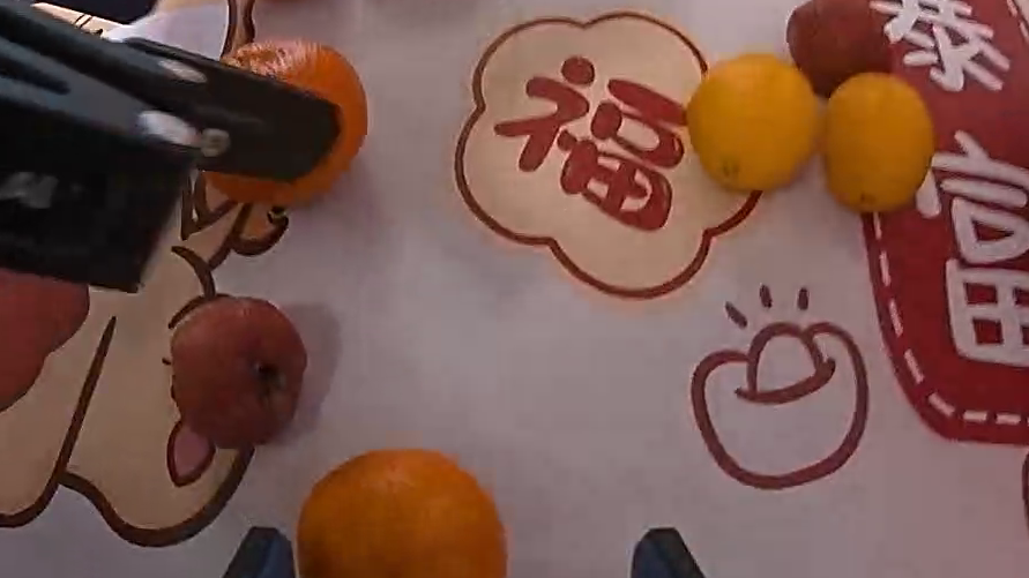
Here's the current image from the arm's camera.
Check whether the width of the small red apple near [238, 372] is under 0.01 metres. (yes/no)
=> no
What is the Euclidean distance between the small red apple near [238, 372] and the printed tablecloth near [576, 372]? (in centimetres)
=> 7.4 centimetres
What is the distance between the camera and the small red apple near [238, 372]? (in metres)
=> 0.143 metres
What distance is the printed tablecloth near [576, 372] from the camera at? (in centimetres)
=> 15.8 centimetres
